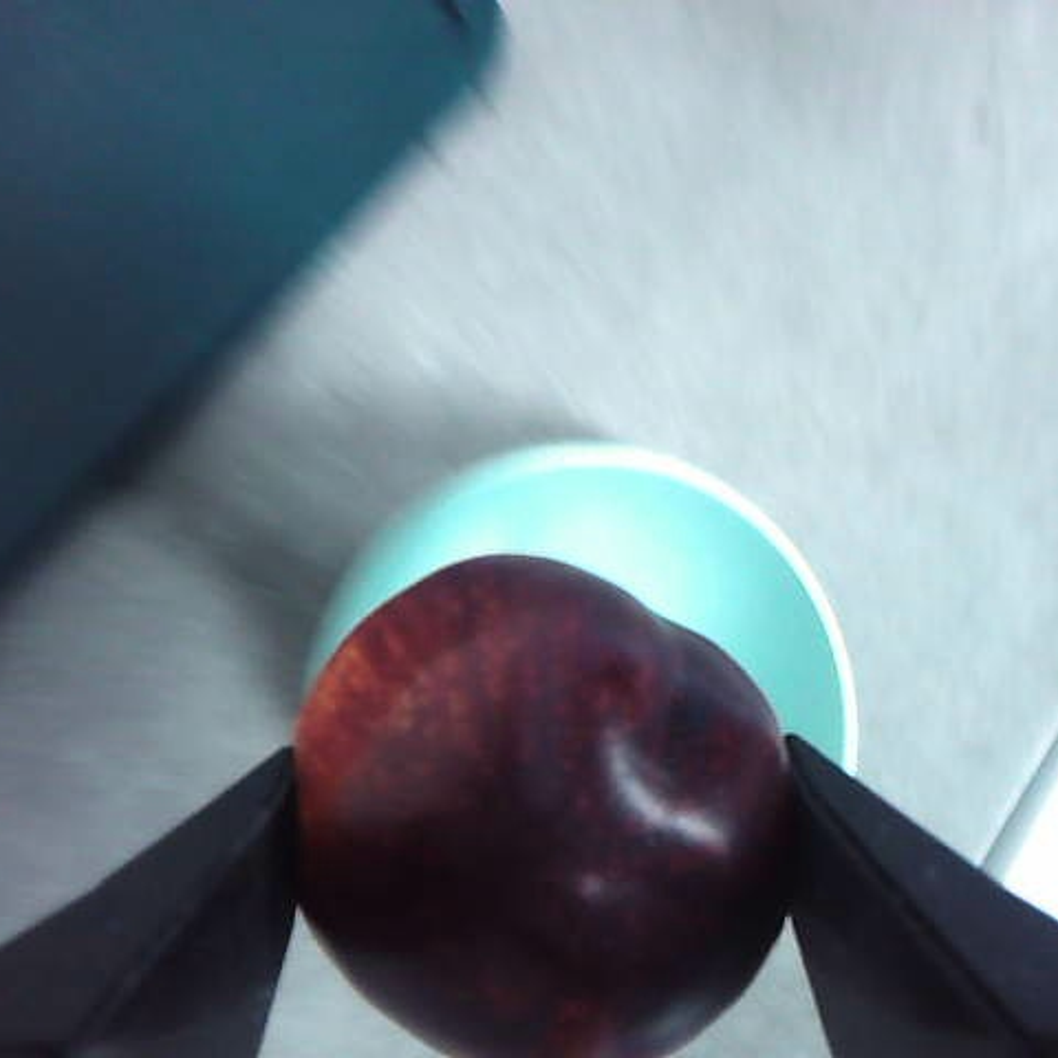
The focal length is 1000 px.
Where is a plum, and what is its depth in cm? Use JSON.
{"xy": [545, 803], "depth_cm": 9.6}
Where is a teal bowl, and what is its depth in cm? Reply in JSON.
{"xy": [624, 512], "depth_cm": 25.5}
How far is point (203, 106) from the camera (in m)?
0.284
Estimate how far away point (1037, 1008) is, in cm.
7.0
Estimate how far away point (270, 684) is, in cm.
26.3
